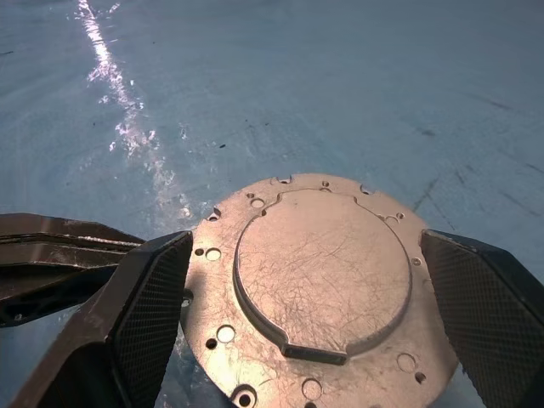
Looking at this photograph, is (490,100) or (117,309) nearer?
(117,309)

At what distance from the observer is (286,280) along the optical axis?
95mm

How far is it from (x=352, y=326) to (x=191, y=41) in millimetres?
310

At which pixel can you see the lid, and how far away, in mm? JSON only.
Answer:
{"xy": [319, 281], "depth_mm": 95}

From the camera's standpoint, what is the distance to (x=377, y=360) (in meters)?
0.084

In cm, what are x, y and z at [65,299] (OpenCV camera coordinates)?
(-6.3, 3.0, 10.3)

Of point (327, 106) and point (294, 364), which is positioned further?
point (327, 106)

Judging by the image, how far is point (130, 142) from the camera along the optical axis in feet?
0.727

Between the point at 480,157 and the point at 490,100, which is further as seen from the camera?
the point at 490,100

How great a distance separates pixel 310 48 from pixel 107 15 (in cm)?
23.3

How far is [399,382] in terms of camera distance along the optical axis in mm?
81

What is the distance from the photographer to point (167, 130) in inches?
9.01

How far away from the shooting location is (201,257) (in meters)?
0.111

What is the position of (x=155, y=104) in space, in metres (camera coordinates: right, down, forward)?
(-0.085, -0.073, 0.250)

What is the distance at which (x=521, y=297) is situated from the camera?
0.064 meters

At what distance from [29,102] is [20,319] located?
0.230 meters

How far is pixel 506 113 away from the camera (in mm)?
234

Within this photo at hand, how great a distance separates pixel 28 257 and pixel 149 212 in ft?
0.286
